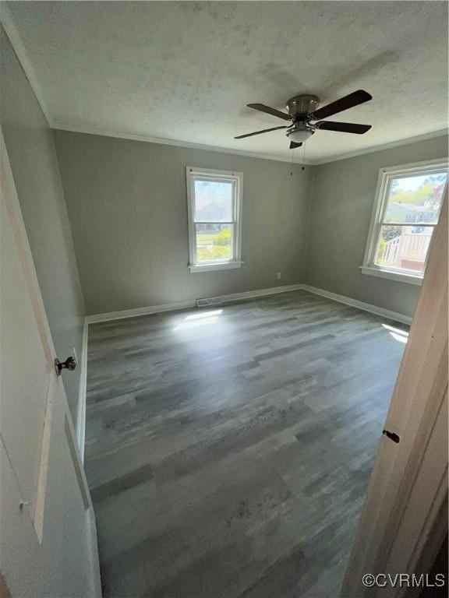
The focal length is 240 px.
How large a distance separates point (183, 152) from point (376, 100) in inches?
91.9

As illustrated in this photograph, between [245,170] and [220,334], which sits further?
[245,170]

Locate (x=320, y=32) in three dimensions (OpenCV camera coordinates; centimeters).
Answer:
(56, -154, 137)

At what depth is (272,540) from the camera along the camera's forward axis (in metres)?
1.14

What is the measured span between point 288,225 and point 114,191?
305cm

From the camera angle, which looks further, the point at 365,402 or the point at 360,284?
the point at 360,284

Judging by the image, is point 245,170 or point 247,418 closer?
point 247,418

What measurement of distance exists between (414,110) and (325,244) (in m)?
2.34

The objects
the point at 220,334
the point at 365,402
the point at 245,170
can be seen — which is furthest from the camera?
the point at 245,170

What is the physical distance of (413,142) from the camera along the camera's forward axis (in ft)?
10.2

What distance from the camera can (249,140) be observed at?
10.6 feet

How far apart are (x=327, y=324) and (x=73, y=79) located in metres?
3.73

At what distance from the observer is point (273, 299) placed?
176 inches

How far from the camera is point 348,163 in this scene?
389 centimetres

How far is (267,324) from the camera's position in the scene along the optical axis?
344cm

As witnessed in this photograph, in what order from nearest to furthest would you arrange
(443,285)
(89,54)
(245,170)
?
(443,285), (89,54), (245,170)

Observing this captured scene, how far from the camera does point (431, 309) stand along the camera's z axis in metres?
0.53

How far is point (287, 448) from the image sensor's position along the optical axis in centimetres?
160

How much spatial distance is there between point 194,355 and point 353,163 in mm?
3891

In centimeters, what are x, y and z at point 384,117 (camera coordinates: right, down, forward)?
(167, -190, 248)

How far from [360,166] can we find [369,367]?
124 inches

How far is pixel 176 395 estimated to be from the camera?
81.2 inches

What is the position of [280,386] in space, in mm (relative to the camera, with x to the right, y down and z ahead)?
(508, 800, 2170)
